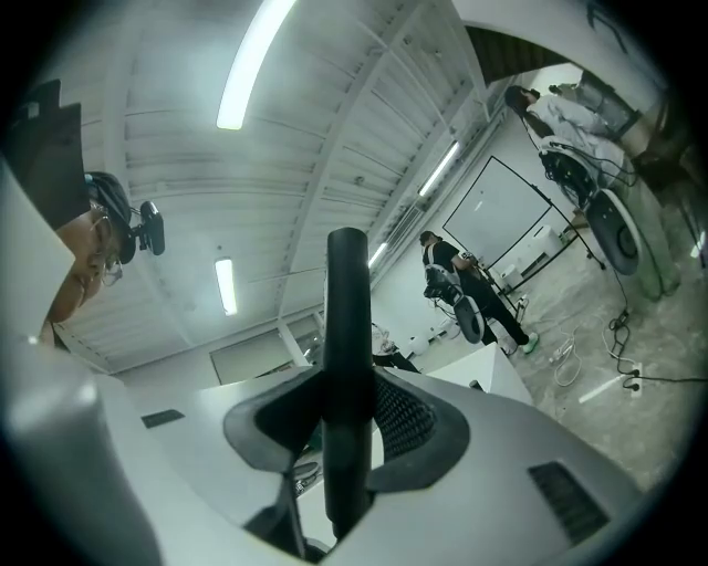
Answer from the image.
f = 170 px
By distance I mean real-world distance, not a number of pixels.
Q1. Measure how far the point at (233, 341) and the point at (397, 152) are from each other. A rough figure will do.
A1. Around 445cm

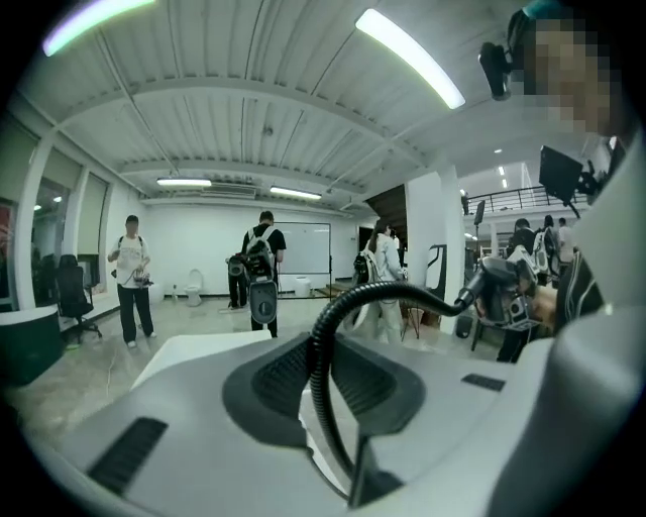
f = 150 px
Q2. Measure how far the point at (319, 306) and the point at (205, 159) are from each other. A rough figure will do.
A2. Around 368cm

